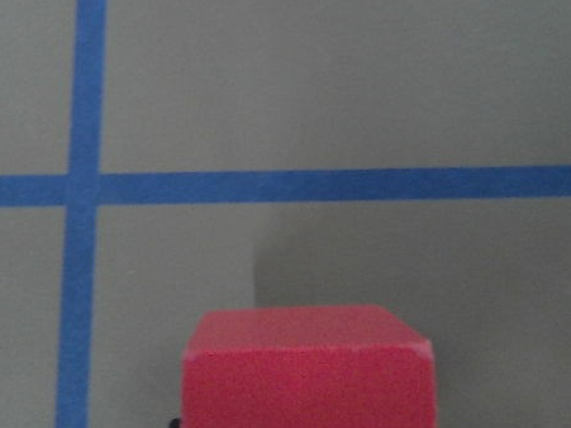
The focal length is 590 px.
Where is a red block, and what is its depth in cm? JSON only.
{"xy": [317, 367], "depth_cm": 12.3}
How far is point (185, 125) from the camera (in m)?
0.193
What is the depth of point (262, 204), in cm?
19.0
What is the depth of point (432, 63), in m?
0.194
